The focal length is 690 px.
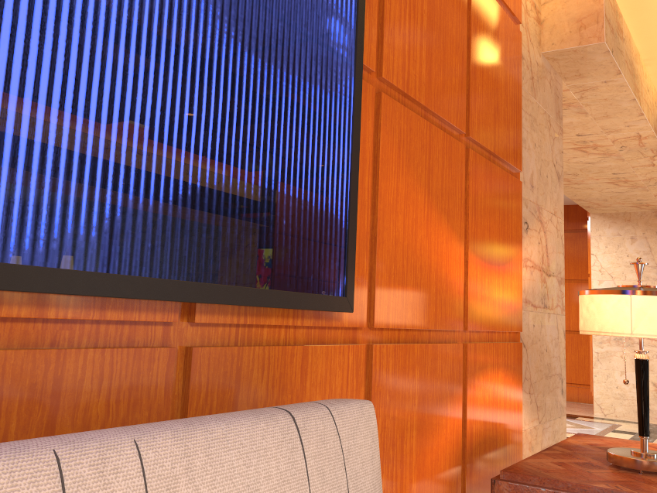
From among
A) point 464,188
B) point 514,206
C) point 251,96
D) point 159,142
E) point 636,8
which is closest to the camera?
point 159,142

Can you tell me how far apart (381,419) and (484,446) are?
965 mm

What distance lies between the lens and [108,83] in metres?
1.18

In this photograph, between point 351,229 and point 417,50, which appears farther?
point 417,50

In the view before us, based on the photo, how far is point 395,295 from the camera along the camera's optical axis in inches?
88.4

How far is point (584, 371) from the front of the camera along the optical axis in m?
10.9

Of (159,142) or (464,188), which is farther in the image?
(464,188)

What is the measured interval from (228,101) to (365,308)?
855 millimetres

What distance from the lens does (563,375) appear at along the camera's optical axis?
4287 millimetres

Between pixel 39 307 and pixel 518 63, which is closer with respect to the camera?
pixel 39 307

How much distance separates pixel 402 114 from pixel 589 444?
6.13 ft

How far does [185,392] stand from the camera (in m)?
1.43

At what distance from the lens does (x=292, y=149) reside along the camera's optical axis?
5.45 ft

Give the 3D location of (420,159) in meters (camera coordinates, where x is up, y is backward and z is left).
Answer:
(0.31, -2.44, -0.33)

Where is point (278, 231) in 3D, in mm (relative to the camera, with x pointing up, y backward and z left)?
(35, -1605, 118)

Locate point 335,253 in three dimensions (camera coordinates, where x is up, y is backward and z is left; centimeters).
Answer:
(-2, -183, -2)

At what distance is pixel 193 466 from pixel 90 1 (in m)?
0.78

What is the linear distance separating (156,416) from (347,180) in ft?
2.74

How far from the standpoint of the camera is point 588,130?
5.67 metres

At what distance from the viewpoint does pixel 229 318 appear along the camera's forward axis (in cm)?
153

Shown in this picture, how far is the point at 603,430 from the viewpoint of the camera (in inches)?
317

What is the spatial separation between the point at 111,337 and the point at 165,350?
4.9 inches

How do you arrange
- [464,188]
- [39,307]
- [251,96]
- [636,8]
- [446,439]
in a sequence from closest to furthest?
1. [39,307]
2. [251,96]
3. [446,439]
4. [464,188]
5. [636,8]
